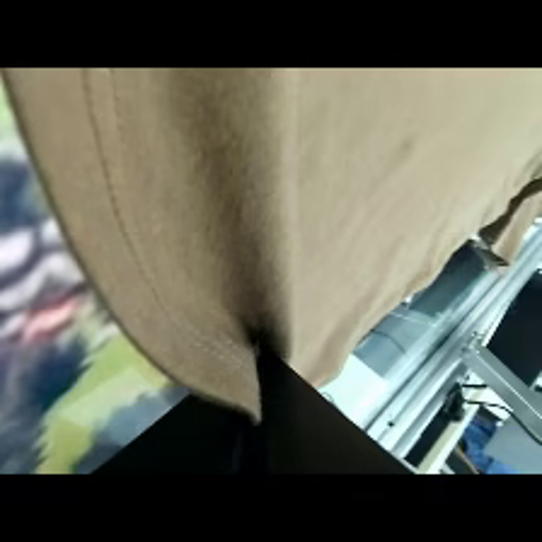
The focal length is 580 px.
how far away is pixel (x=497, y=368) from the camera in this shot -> Looks like 54.5 centimetres.
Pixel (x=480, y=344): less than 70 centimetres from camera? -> Yes.
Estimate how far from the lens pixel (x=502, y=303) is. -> That's 58.0 centimetres.
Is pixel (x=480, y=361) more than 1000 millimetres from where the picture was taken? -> No.
